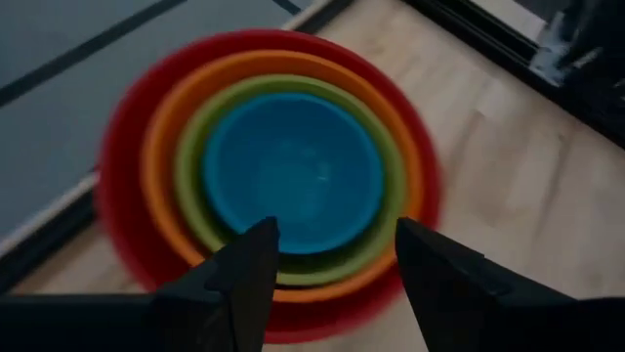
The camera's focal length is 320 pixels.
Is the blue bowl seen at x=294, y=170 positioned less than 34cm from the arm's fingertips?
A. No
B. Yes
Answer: B
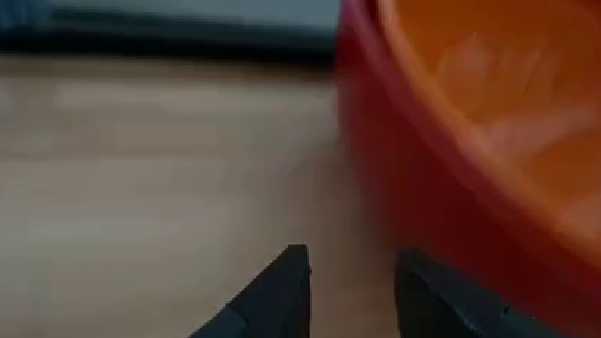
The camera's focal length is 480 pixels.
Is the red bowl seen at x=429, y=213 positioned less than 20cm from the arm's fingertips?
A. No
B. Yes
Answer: B
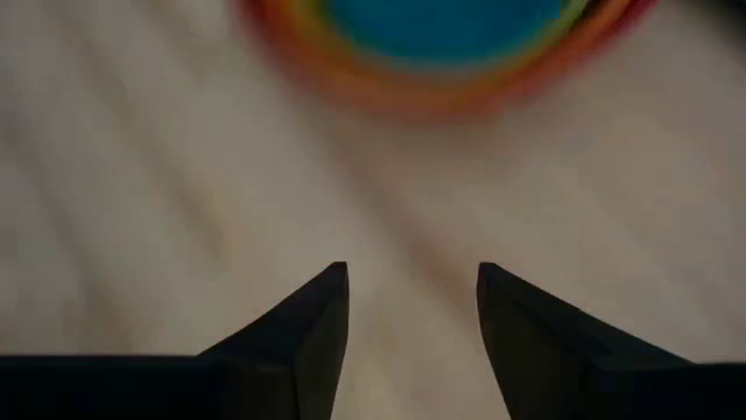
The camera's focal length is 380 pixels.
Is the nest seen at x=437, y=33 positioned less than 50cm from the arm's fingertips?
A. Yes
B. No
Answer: A
